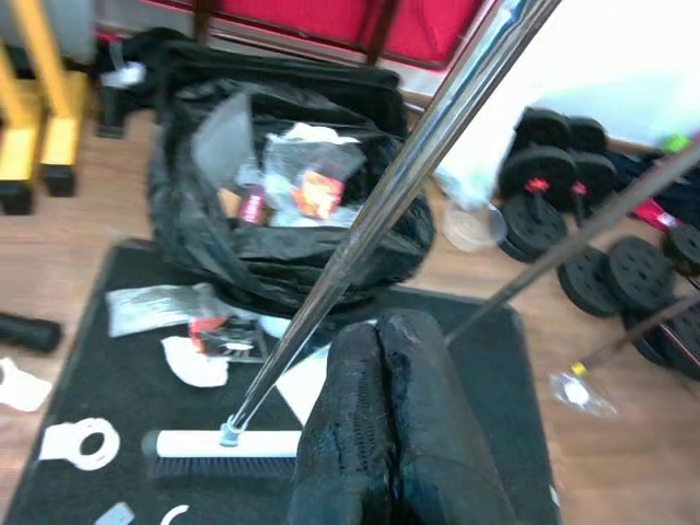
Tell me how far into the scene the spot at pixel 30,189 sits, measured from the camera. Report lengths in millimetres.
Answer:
Looking through the camera, the spot at pixel 30,189 is about 852 millimetres away.
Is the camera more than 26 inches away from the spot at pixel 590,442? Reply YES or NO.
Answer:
YES
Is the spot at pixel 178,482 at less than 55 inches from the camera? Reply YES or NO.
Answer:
YES
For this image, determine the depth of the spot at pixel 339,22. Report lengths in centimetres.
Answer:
The depth of the spot at pixel 339,22 is 104.5 centimetres.
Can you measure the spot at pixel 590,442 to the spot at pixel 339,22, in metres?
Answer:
A straight line from the spot at pixel 590,442 to the spot at pixel 339,22 would be 1.118 metres long.
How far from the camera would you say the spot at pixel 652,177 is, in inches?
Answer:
The depth of the spot at pixel 652,177 is 16.5 inches.
